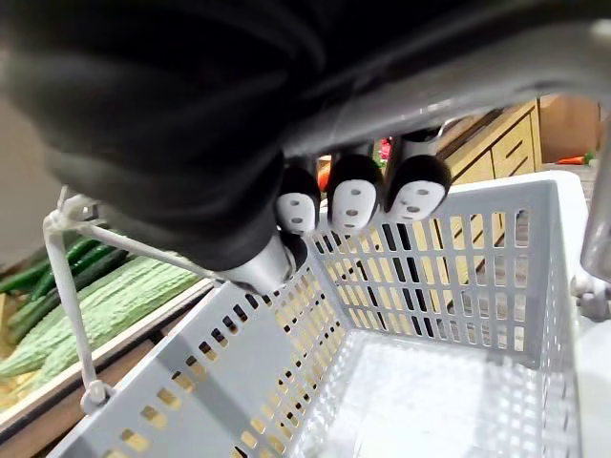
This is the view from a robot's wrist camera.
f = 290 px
Query: Which one's further back, the basket handle near [496, 72] or the spot at pixel [402, 349]?
Result: the spot at pixel [402, 349]
Query: the spot at pixel [302, 299] further from lens than the spot at pixel [243, 400]
True or false?
Result: true
Query: Tell which is farther away: the spot at pixel [305, 370] or the spot at pixel [186, 321].
Result: the spot at pixel [305, 370]
Query: Which is at a greater distance from the camera, the spot at pixel [507, 264] or the spot at pixel [314, 345]?
Result: the spot at pixel [314, 345]
